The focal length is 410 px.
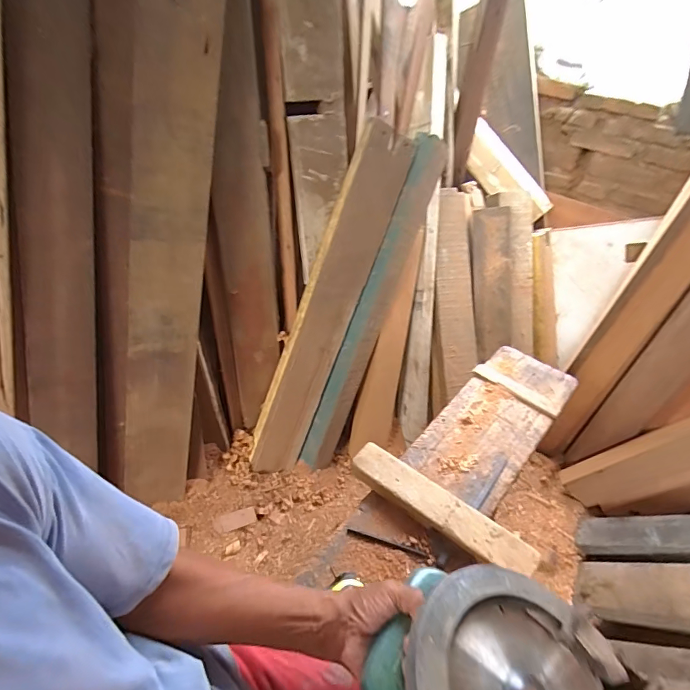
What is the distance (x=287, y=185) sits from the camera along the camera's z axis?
924 mm

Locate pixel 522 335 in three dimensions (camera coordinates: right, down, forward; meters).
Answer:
(0.610, -0.034, 1.421)

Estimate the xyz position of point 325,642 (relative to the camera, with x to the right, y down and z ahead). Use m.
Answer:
(-0.021, 0.311, 0.433)

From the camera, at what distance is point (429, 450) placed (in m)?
0.815

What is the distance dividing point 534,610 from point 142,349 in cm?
75.9

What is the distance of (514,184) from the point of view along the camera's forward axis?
153.1cm

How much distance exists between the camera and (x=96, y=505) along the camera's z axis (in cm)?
31.8

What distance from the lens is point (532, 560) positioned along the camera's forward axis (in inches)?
24.10

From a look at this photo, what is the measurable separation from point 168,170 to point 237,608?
0.645 m

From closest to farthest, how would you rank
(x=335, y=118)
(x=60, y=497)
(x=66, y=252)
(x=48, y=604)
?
1. (x=48, y=604)
2. (x=60, y=497)
3. (x=66, y=252)
4. (x=335, y=118)

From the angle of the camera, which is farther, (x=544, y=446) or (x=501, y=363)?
(x=544, y=446)

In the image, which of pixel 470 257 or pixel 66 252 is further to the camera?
pixel 470 257

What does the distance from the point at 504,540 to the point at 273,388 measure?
63.7 cm

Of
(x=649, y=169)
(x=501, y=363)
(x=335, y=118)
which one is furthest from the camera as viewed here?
(x=649, y=169)

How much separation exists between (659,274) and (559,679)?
0.982 meters

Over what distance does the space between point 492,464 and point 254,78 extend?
819 millimetres

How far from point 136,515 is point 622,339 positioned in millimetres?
1209

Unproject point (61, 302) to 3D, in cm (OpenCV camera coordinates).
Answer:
(-47.8, -7.1, 69.9)

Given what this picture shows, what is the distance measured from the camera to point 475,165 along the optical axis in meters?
1.473

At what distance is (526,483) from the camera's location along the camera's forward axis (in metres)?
1.333

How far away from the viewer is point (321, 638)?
0.434m

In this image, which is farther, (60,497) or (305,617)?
(305,617)

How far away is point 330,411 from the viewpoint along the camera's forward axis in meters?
1.129
